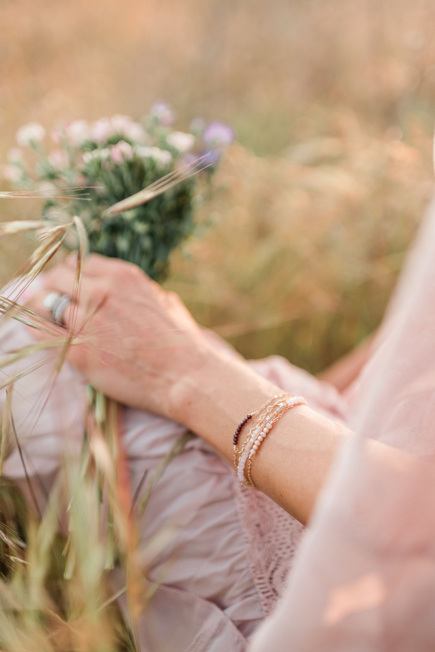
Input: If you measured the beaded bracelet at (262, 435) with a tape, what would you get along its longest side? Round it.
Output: 6 cm
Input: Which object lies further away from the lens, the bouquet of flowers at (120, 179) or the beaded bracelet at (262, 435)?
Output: The bouquet of flowers
